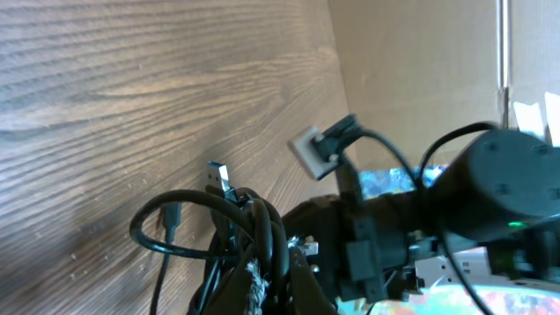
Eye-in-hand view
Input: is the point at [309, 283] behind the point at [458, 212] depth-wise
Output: No
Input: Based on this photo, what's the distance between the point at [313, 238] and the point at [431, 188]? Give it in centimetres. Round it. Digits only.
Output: 10
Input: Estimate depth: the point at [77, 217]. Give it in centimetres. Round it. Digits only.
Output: 17
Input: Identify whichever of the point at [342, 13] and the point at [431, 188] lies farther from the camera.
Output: point at [342, 13]
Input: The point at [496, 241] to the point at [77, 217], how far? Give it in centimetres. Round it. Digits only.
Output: 30
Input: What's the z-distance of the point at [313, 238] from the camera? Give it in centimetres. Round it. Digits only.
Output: 21
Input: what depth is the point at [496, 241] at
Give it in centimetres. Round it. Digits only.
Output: 22
